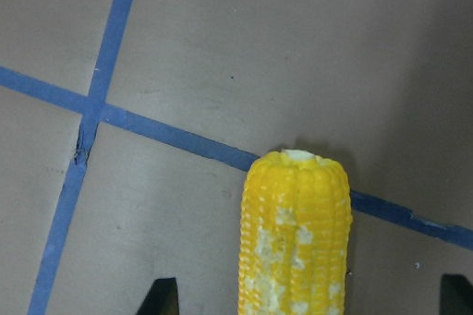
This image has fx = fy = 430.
[request] Quick one: lateral offset from the jaws to the corn? [cm]
[reply] Left 0.3 cm.
[request] what's the forward distance to the corn from the fingertips along the gripper's axis
[cm]
[reply] 2.2 cm.
